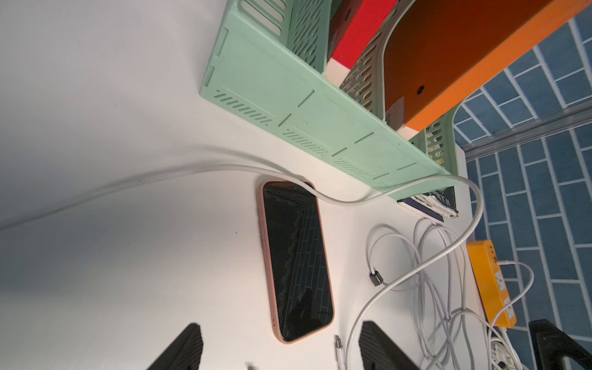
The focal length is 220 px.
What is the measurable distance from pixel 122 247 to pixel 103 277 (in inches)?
0.79

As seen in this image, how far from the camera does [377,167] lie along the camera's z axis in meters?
0.289

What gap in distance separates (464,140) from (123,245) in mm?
781

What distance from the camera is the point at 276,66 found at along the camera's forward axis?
17.5 centimetres

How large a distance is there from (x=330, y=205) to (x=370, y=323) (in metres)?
0.197

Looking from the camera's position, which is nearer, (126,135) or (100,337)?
(100,337)

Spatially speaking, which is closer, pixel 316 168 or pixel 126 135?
pixel 126 135

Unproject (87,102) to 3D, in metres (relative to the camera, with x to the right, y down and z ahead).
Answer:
(-0.155, -0.057, 0.157)

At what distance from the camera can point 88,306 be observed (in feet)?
0.424

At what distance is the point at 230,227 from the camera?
197 millimetres

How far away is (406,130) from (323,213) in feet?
0.395

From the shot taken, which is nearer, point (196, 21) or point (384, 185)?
point (196, 21)

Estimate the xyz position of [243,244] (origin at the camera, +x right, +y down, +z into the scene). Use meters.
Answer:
(-0.049, 0.053, 0.201)

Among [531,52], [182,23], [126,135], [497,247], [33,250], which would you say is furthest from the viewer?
[497,247]

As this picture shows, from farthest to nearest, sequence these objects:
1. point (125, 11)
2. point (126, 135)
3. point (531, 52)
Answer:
point (531, 52) → point (125, 11) → point (126, 135)

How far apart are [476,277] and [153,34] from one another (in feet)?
2.138

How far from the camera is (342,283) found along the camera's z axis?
0.263m

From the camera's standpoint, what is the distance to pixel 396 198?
14.46 inches

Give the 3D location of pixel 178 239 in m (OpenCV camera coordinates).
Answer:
(-0.095, 0.041, 0.170)

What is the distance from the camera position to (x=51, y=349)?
0.377 feet

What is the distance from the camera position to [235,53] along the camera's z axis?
17.0cm

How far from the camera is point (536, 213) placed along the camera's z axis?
1.679 feet

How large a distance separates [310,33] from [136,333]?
10.97 inches
